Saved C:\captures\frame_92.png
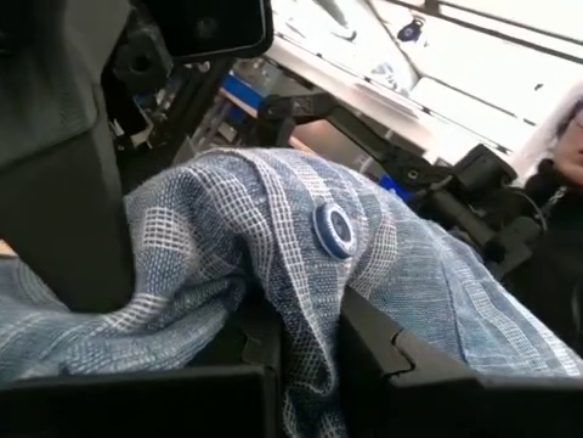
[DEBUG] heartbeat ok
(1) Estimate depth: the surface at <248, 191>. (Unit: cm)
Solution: roughly 7.6 cm
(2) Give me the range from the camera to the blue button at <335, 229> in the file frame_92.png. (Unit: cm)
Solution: roughly 8.1 cm
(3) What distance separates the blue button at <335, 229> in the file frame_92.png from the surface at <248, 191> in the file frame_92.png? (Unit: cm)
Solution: roughly 1.9 cm
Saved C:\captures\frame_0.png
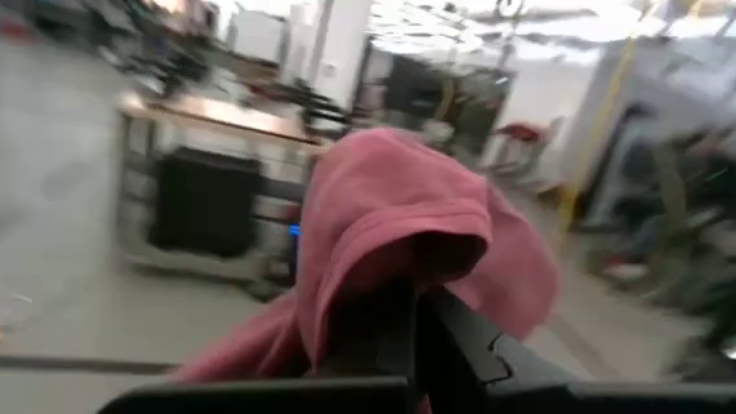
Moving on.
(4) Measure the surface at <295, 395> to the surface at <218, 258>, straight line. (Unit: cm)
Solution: roughly 235.7 cm
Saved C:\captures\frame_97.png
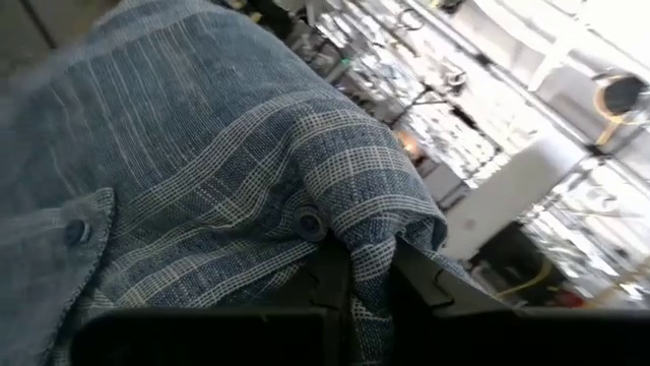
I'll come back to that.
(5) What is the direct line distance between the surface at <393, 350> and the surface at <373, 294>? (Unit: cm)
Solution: roughly 1.3 cm
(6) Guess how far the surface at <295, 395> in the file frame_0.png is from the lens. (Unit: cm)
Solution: roughly 3.5 cm
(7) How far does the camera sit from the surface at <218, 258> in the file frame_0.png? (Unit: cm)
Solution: roughly 223.9 cm
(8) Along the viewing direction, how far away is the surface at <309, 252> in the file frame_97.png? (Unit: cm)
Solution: roughly 9.9 cm
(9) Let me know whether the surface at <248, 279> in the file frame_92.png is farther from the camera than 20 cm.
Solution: no
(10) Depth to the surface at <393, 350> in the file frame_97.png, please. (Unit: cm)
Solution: roughly 7.8 cm
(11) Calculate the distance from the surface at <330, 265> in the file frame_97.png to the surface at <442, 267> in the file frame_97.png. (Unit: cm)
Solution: roughly 2.5 cm
